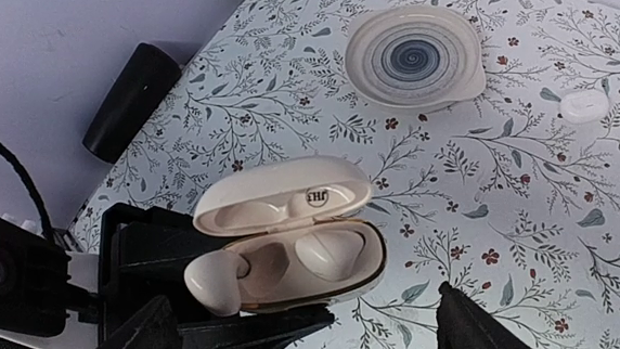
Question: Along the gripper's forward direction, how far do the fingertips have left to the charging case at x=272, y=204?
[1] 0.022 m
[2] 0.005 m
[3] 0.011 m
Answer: 1

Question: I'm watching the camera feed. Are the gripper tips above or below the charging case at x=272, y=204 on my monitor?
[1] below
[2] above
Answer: 1

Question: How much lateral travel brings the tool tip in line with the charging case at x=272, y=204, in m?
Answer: left 0.009 m

